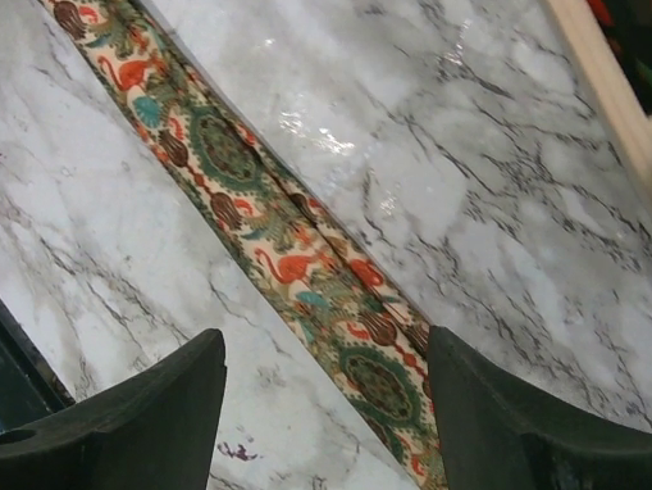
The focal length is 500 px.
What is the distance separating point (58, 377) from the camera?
322 mm

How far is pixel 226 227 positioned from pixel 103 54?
0.096 metres

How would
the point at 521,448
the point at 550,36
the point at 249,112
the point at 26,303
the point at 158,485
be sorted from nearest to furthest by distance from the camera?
the point at 521,448, the point at 158,485, the point at 550,36, the point at 249,112, the point at 26,303

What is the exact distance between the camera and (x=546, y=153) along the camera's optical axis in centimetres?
17.2

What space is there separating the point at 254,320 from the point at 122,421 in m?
0.160

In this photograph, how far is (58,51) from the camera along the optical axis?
0.257m

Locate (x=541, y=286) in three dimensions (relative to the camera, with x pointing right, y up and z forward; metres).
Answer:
(0.079, -0.015, 0.181)

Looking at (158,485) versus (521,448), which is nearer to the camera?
(521,448)

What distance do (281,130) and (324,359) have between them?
100mm

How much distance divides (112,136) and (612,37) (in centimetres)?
22.2

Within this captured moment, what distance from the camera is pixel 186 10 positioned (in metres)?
0.220

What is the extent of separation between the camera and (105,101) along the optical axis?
9.90 inches

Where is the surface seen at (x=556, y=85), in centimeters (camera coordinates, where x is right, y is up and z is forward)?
(7.7, 5.3, 16.6)

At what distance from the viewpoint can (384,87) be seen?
7.51 inches

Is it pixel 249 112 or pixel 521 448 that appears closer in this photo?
pixel 521 448

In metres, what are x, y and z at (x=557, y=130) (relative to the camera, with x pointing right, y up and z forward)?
(0.078, 0.039, 0.169)

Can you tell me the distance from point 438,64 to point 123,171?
0.533 ft

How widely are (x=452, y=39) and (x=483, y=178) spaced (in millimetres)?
50

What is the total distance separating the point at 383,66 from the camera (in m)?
0.189

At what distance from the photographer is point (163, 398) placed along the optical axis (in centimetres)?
9.8

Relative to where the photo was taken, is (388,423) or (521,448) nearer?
(521,448)

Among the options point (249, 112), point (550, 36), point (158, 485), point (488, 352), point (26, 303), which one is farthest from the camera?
point (26, 303)

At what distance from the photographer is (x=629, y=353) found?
0.568 feet
